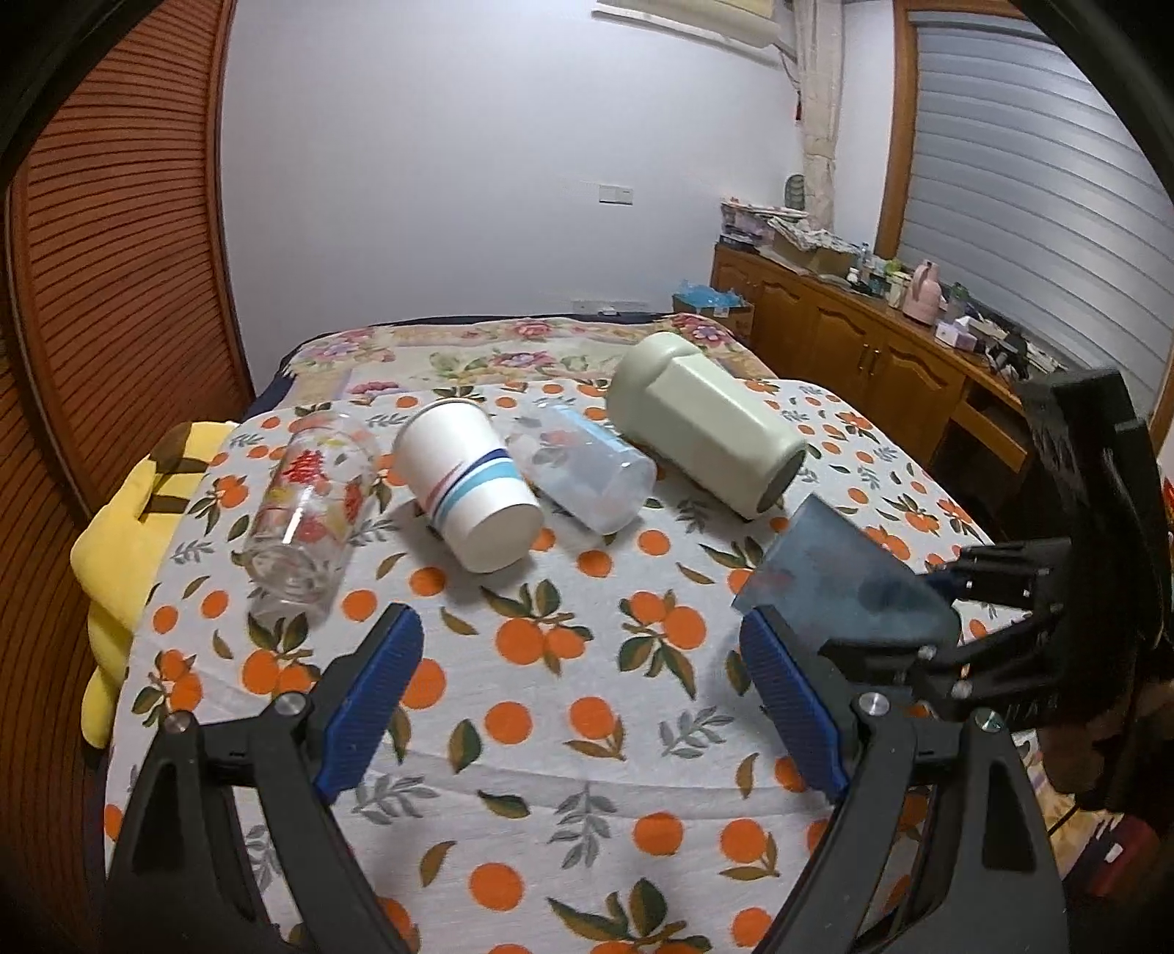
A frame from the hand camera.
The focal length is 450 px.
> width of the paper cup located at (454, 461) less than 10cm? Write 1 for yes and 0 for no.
1
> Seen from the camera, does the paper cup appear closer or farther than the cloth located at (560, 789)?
farther
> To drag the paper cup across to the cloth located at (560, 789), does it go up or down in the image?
down
